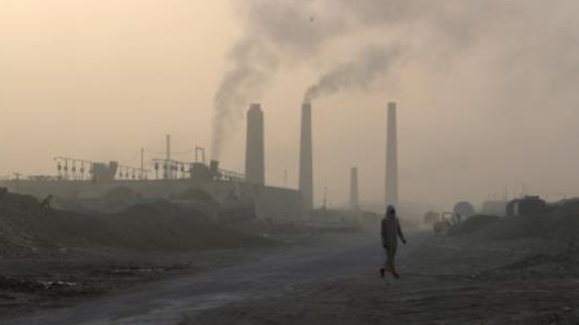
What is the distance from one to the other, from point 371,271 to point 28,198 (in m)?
27.4

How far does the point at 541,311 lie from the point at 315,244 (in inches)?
1940

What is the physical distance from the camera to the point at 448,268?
99.0 feet

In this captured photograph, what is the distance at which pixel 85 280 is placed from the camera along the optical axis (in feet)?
82.1

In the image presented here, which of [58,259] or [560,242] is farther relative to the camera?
[560,242]

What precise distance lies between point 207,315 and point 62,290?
7.32 m

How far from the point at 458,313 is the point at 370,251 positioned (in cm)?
3168

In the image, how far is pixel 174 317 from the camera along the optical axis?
15295 millimetres

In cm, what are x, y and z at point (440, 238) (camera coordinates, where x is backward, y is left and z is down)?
(-7364, -1284, 651)

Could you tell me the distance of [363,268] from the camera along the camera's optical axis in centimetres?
3005

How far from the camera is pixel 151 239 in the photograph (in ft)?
164

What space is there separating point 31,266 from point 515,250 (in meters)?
24.8

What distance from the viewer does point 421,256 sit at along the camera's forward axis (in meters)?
40.6

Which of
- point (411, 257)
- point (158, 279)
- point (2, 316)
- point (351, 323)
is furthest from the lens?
point (411, 257)

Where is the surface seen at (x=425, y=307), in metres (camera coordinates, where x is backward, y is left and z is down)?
(-14.45, -2.28, 2.44)

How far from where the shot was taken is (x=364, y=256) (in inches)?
1570

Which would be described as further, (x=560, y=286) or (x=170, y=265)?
(x=170, y=265)

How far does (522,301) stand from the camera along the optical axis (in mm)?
14216

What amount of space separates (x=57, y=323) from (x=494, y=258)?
25861mm

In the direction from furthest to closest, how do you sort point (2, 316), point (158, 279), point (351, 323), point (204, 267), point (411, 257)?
point (411, 257)
point (204, 267)
point (158, 279)
point (2, 316)
point (351, 323)

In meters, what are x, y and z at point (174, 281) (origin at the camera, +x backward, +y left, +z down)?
(-24.59, 3.29, 3.40)

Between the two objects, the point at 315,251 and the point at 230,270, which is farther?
the point at 315,251

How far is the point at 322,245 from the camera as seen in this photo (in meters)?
58.4
